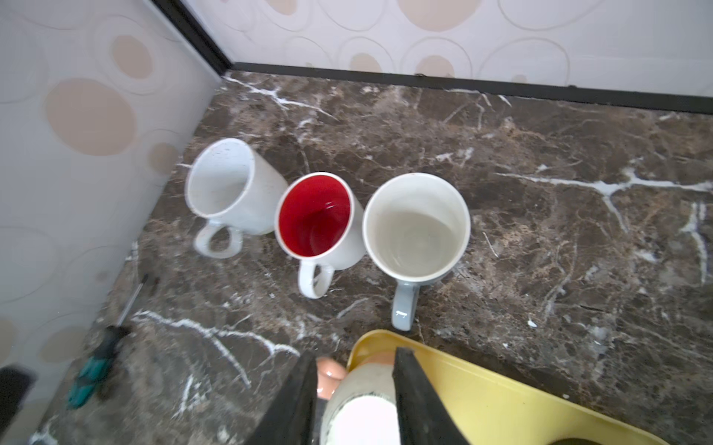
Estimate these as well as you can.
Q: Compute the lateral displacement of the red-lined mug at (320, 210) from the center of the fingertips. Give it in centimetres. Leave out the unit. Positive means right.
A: -4.0
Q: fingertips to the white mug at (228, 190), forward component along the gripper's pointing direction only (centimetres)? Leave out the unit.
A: 25.3
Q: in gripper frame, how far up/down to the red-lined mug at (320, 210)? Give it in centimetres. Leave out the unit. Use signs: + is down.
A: 4.1
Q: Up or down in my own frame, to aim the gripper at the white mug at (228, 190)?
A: down
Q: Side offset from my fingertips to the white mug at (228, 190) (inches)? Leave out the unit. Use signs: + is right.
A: -6.5
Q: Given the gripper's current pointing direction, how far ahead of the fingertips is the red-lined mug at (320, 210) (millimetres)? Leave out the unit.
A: 217
